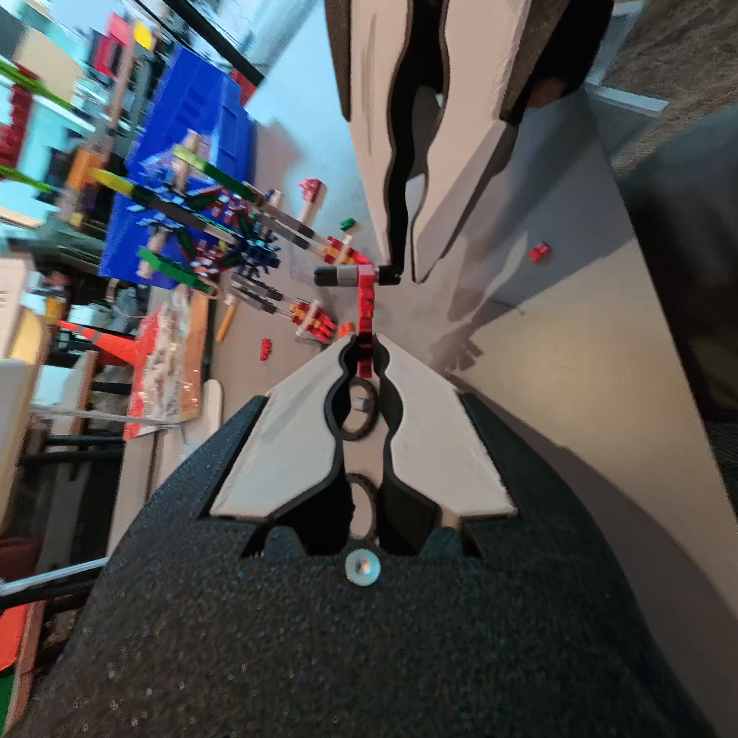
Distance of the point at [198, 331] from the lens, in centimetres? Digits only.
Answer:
40.7
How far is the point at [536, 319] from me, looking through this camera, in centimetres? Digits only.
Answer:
15.2
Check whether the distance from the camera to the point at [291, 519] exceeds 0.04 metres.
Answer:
Yes.
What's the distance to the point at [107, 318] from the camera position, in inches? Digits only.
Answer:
196.2
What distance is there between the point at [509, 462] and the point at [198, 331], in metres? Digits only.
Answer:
0.428
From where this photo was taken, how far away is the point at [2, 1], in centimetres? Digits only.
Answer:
329.2
